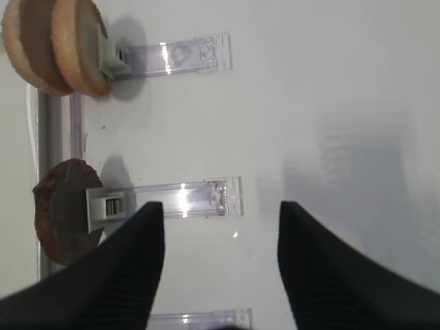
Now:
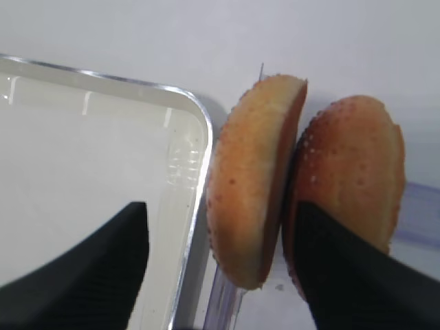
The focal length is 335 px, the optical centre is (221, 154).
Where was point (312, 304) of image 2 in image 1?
on the gripper
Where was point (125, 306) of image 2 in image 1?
on the gripper
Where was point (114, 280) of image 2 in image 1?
on the gripper
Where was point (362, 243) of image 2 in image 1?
on the gripper
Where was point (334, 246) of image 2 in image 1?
on the gripper
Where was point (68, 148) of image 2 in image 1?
out of view
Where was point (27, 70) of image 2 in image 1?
out of view
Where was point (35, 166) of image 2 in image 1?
out of view
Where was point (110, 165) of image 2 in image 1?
out of view
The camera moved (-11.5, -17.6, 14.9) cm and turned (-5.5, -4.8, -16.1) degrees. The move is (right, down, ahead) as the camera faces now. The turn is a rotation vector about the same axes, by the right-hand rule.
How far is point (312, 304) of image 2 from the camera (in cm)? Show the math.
In image 1: it moves with the camera, so can't triangulate
Depth by eye ~ 10.4 cm
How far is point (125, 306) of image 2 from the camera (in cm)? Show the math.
In image 1: it moves with the camera, so can't triangulate
Depth by eye ~ 9.8 cm
